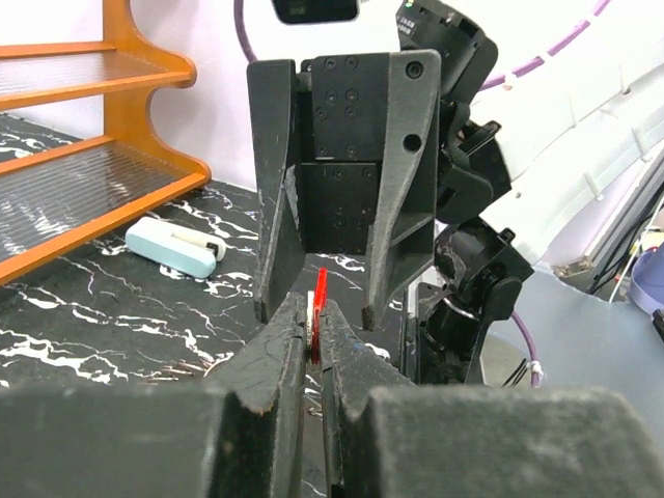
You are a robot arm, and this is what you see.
Prompt: How far does the spot at pixel (540, 170) lie from the point of view of this shot?
A) 24.0 centimetres
B) 14.5 centimetres
C) 39.8 centimetres
D) 65.8 centimetres
Response: C) 39.8 centimetres

Prompt: Between the spot at pixel (10, 367) and the spot at pixel (407, 263), what's the distance?
A) 15.2 centimetres
B) 32.6 centimetres
Response: B) 32.6 centimetres

Prompt: What's the straight distance from the spot at pixel (325, 149) over to the spot at pixel (319, 461)?
A) 24.7 centimetres
B) 5.2 centimetres
C) 11.4 centimetres
Response: A) 24.7 centimetres

Prompt: Estimate depth: the spot at pixel (424, 90).
A) 12.9 centimetres
B) 19.4 centimetres
Response: B) 19.4 centimetres

Prompt: What depth does the camera see the spot at pixel (10, 367) at?
A) 97.6 centimetres
B) 57.7 centimetres
C) 34.1 centimetres
D) 165.0 centimetres
Response: C) 34.1 centimetres

Prompt: Work out how far the spot at pixel (407, 263) is from the camera's viewpoint.
A) 94.2 centimetres
B) 45.1 centimetres
C) 21.5 centimetres
D) 10.3 centimetres
Response: C) 21.5 centimetres

Prompt: Compute the depth of the spot at pixel (325, 149) in camera coordinates.
A) 22.3 centimetres
B) 13.1 centimetres
Response: A) 22.3 centimetres

